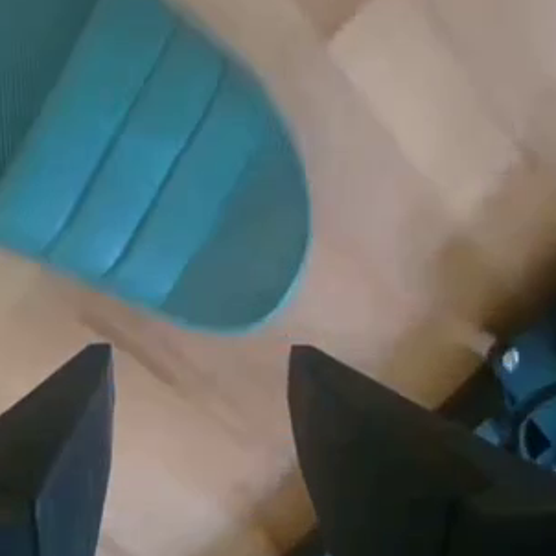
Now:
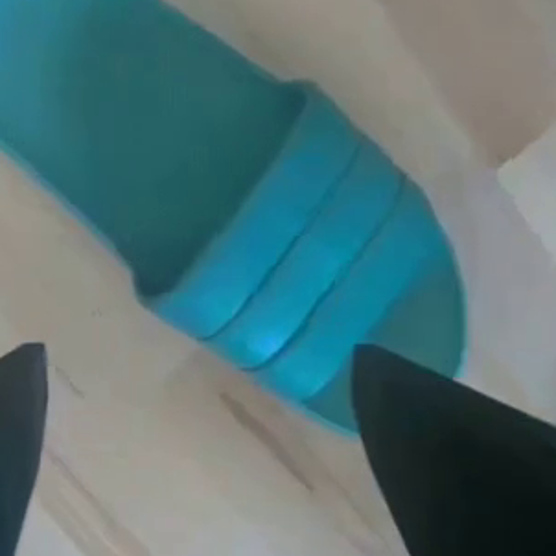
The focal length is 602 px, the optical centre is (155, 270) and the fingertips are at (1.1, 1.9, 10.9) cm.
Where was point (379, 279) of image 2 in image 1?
[215, 168]
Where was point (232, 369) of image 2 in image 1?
[79, 281]
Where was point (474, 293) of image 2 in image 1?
[317, 175]
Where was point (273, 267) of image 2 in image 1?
[97, 168]
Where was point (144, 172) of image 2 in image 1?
out of view
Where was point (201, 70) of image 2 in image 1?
out of view
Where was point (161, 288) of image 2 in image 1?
out of view
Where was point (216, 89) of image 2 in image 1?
out of view
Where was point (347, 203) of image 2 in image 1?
[167, 88]
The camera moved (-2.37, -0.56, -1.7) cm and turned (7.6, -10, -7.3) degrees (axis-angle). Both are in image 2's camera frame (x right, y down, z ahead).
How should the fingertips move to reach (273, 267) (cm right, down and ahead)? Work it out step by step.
Match in image 1: (97, 168)
Lens distortion: small
Corrected for the turn = (97, 168) rotated by (-7.6, 10, 7.3) degrees = (210, 249)
Parallax in x = 210 - 273 = -63 px
Pixels from centre = 210 - 155 = 55 px
Depth = (focal length * move right - pixels from centre * move ahead) / parallax = (602 * (-2.37) - 55 * (-1.7)) / (-63) = (-1426.74 - (-93.5)) / (-63) = -1333.24 / (-63) = 21.2 cm
Right of the camera = (x - centre x) * depth / focal length = (273 - 155) * 21.2 / 602 = 4.2 cm
Down from the camera = (y - centre y) * depth / focal length = (267 - 270) * 21.2 / 602 = -0.1 cm
Offset = (right, down, depth) - fingertips = (4.2, -0.1, 21.2) - (1.1, 1.9, 10.9) = (3.1, -2.0, 10.3) cm
Between the fingers? no
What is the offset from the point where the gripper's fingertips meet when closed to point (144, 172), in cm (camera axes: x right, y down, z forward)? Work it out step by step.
Match in image 1: out of view, so can't triangulate
Estimated depth ~ 24.0 cm
Right of the camera = (x - centre x) * depth / focal length = (144 - 155) * 24.0 / 602 = -0.4 cm
Down from the camera = (y - centre y) * depth / focal length = (172 - 270) * 24.0 / 602 = -3.9 cm
Offset = (right, down, depth) - fingertips = (-0.4, -3.9, 24.0) - (1.1, 1.9, 10.9) = (-1.5, -5.8, 13.1) cm
Between the fingers? no
